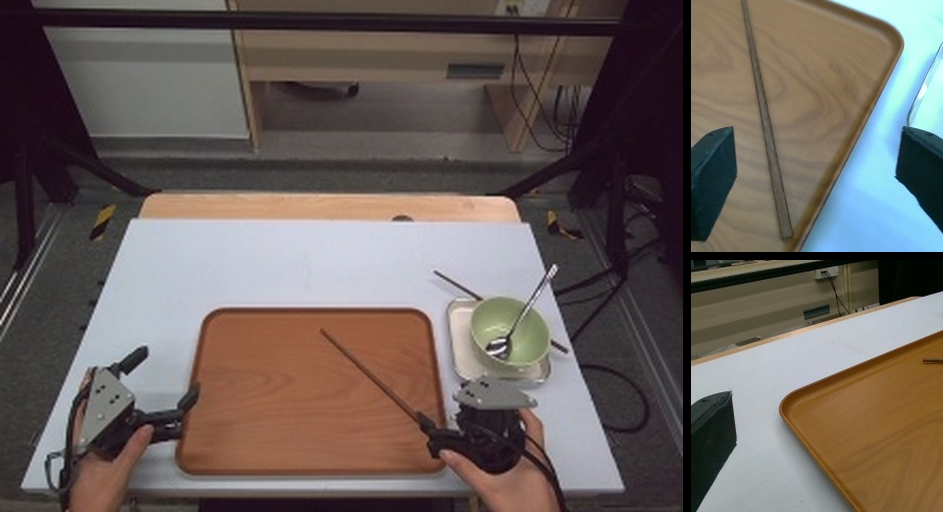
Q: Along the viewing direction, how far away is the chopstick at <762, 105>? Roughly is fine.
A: About 179 mm.
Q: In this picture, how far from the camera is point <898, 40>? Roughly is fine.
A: About 228 mm.
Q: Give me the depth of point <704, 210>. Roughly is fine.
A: About 66 mm.
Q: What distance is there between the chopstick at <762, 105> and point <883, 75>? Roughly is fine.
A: About 111 mm.
